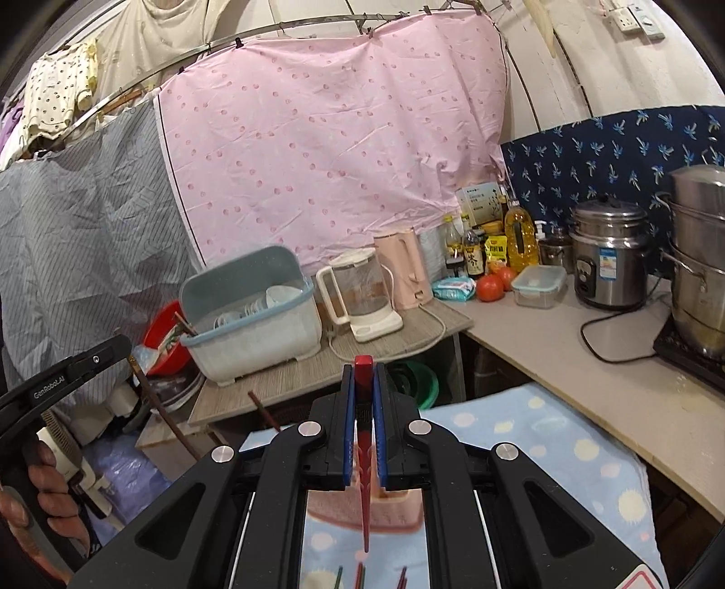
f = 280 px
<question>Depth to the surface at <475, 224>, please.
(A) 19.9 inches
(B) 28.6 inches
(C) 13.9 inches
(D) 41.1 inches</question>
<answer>D</answer>
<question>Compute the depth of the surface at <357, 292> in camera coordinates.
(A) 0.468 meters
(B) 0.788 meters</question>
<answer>B</answer>
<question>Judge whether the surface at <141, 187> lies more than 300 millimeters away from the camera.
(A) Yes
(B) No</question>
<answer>A</answer>
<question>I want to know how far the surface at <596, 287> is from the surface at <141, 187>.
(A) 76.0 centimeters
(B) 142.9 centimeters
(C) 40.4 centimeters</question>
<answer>B</answer>
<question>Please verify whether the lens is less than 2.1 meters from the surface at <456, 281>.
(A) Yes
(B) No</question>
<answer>A</answer>
